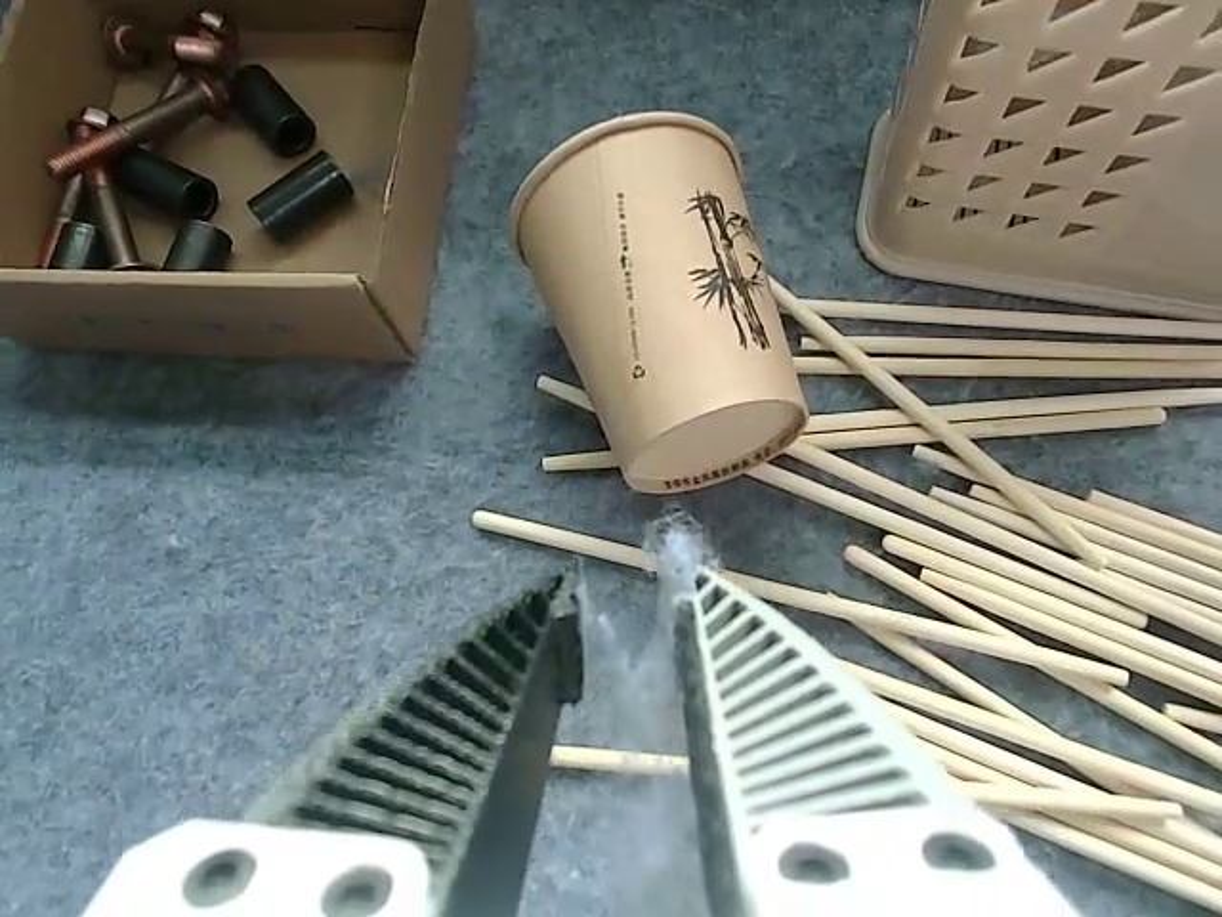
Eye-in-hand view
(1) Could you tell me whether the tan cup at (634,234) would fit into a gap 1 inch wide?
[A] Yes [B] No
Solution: [B] No
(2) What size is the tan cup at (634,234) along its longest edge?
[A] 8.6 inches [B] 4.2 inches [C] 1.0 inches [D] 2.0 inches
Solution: [B] 4.2 inches
